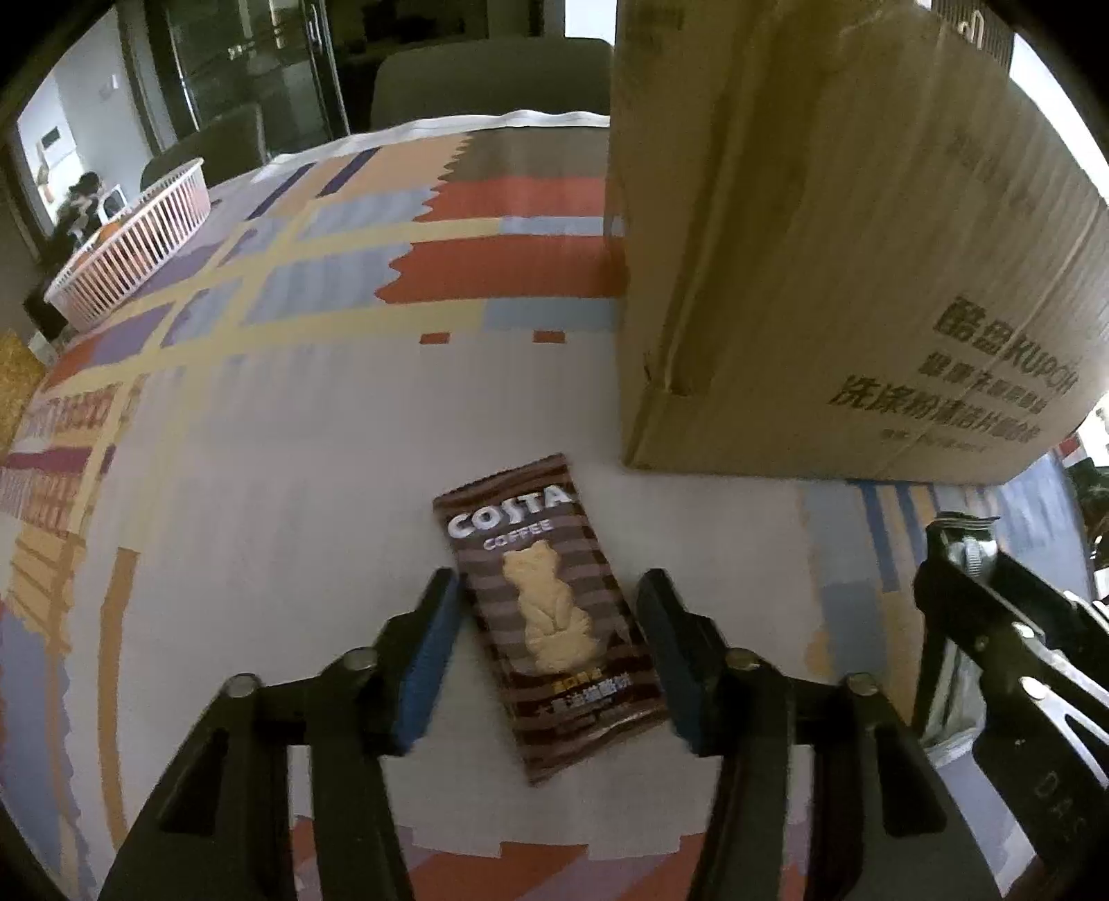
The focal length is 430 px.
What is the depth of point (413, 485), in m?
0.14
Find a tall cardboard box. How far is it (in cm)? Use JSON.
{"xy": [868, 245], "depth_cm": 5.5}
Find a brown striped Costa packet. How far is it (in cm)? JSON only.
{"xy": [563, 642], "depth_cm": 11.0}
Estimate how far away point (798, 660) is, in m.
0.11
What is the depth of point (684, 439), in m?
0.12
